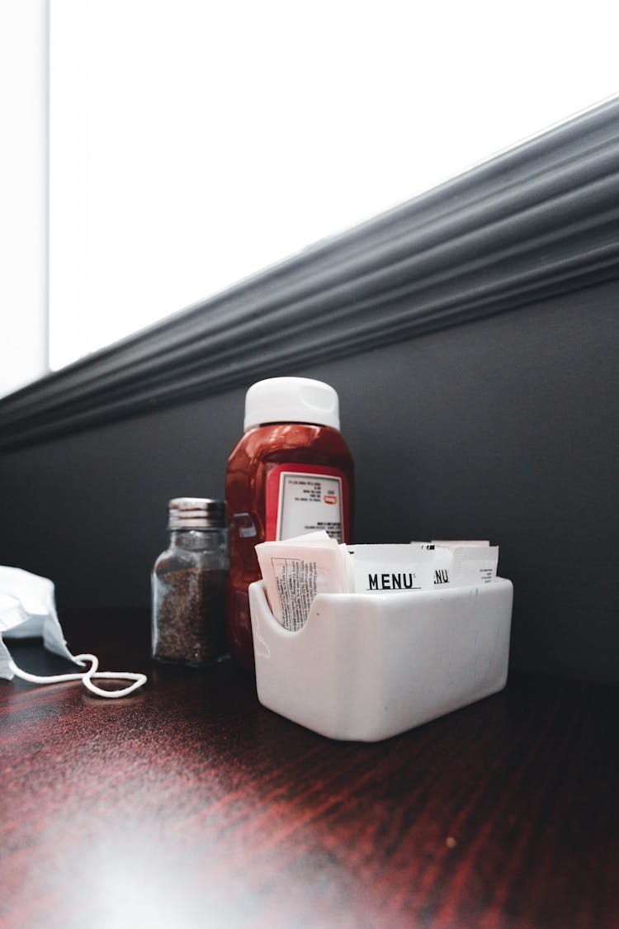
Depth estimate for the mask ear loop @ [87, 677], please. I need it in centimeters. Return JSON. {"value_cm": 39.0}
I want to know how far the white plastic container @ [383, 658] is from the camera. I need it in centimeters. Return JSON. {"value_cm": 30.4}
How much larger is the depth of the ketchup bottle @ [281, 483] than that of pixel [400, 689]? I need it in centimeters. Return JSON. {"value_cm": 9.9}
Which is farther from the spot the photo was taken from, pixel [402, 341] or the sugar packet @ [302, 574]? Return JSON. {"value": "pixel [402, 341]"}
Please report the distance between the lens and pixel [213, 612]. I need it in centimeters. Return JSON. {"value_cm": 45.5}
